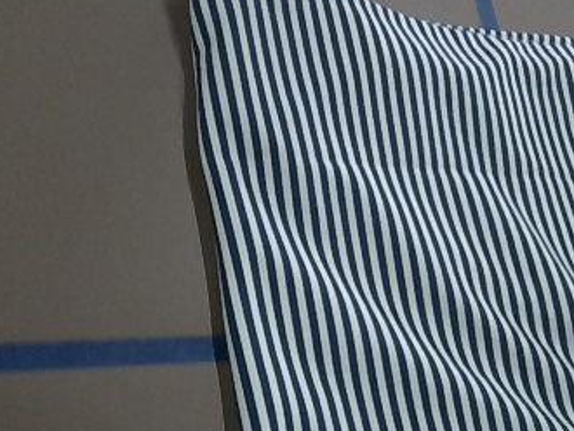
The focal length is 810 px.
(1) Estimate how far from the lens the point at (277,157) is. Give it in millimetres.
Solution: 323 millimetres
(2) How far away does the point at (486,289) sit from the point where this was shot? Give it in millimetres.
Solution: 331 millimetres
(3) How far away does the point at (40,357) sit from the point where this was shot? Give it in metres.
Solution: 0.271 metres
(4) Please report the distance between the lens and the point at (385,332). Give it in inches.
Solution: 12.0 inches
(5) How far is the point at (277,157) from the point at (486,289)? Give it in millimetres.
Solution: 102 millimetres
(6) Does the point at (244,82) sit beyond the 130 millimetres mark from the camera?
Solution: yes
